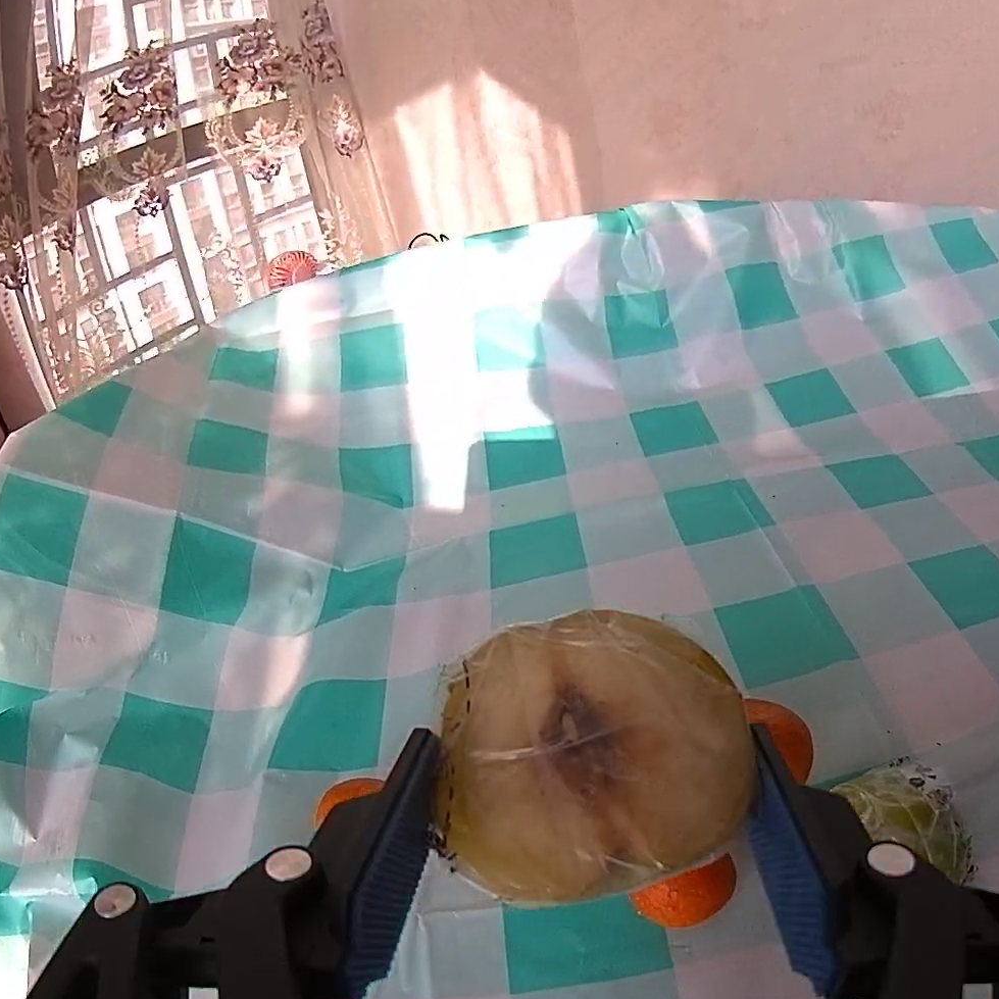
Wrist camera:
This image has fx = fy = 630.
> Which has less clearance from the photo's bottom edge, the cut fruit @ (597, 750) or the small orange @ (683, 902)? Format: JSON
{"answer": "the small orange"}
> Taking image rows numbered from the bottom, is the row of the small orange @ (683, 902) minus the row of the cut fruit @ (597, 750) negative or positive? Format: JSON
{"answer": "negative"}
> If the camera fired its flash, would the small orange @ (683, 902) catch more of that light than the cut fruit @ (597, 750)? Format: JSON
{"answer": "no"}
